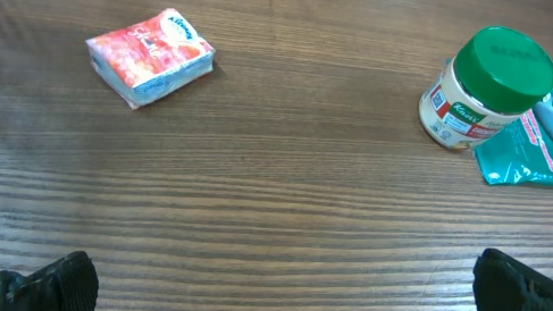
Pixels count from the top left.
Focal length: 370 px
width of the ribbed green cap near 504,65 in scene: 6.2 centimeters
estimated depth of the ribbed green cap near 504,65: 25.6 centimeters
